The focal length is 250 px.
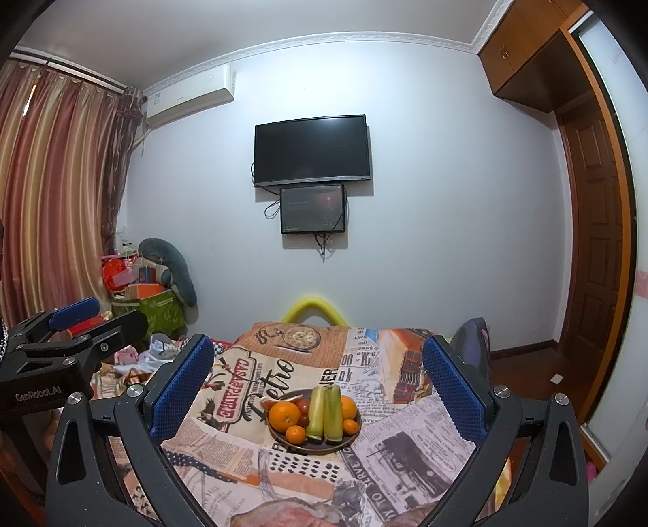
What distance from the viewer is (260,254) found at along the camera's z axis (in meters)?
1.636

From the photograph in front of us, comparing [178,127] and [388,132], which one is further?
[178,127]

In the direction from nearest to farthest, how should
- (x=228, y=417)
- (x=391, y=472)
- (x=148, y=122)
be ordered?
(x=391, y=472), (x=228, y=417), (x=148, y=122)

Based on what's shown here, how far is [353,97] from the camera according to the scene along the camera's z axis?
4.574ft

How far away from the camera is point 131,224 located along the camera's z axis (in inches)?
69.57

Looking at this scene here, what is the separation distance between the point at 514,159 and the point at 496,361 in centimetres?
152.8

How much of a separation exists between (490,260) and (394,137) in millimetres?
1045

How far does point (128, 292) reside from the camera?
133.0cm

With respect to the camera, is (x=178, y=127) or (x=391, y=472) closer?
(x=391, y=472)

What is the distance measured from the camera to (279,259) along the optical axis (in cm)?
162.3

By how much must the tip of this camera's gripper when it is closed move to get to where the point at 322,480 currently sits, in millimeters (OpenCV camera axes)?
(8, 314, 175)

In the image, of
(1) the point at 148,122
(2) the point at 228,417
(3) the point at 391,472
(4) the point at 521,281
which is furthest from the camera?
(1) the point at 148,122

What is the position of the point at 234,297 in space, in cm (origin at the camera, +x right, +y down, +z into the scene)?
(-57.8, 20.2, 170.4)

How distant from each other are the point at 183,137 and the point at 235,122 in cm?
48.6

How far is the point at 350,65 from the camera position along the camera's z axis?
4.428ft

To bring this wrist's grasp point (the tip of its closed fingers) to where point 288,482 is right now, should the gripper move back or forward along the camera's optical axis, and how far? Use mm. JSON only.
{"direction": "forward", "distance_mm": 169}

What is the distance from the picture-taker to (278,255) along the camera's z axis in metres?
1.621

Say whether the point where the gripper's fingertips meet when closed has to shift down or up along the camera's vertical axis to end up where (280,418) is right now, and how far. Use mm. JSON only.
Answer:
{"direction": "down", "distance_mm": 242}

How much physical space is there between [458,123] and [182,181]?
81.14 inches

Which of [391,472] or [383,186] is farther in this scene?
[383,186]

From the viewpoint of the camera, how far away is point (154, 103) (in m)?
1.454

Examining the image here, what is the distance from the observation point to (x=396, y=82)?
4.363 ft

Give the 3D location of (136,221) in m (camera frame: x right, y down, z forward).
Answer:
(-1.576, -0.417, 1.755)

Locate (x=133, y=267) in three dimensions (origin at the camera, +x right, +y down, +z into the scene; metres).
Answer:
(-1.342, -0.007, 1.486)

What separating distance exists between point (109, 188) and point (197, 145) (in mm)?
855

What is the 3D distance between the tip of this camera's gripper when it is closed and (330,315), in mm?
1487

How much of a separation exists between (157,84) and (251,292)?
2.141m
